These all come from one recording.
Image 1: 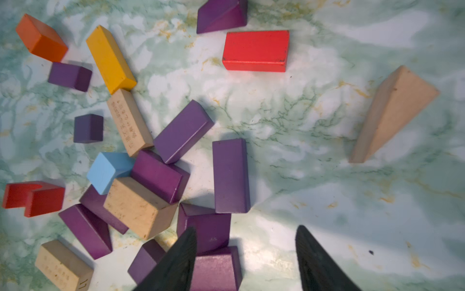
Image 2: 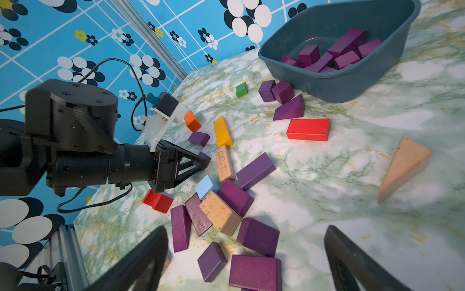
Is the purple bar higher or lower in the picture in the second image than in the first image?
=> lower
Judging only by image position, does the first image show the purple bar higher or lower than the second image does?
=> higher
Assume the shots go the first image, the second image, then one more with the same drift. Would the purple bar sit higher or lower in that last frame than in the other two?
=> lower
